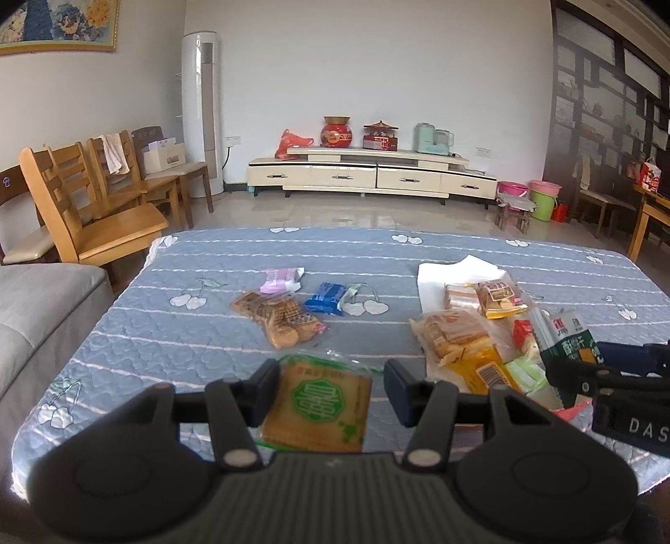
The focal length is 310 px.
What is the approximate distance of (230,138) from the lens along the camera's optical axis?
7.981ft

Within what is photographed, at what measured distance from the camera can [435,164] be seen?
2301mm

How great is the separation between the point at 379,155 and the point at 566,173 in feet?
6.411

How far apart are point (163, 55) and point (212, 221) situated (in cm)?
153.7

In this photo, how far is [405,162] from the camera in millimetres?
2351

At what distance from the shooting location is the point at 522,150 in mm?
2274

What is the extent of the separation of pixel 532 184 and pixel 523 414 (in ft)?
9.938

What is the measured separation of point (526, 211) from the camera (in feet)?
6.107

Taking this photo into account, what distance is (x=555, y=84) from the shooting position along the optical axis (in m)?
1.850

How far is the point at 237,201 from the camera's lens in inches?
96.80

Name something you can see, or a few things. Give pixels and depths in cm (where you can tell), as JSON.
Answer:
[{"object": "pink packet", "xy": [279, 279], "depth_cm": 43.9}, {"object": "tall air conditioner", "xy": [203, 113], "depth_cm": 208.6}, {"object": "green emblem", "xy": [320, 404], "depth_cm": 12.1}, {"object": "low white TV cabinet", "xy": [373, 176], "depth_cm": 236.4}, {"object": "grey sofa", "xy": [38, 301]}, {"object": "blue packet", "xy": [329, 298], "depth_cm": 39.6}]

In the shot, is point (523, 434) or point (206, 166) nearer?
point (523, 434)

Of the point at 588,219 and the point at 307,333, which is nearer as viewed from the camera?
the point at 307,333

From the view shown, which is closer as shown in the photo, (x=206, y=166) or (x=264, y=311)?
(x=264, y=311)

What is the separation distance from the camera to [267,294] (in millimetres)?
423

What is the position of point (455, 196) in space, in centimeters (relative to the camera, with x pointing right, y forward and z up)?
(107.1, 251.6, 87.0)

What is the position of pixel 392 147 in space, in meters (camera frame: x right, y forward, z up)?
(0.467, 2.274, 1.178)

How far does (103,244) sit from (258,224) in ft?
4.246
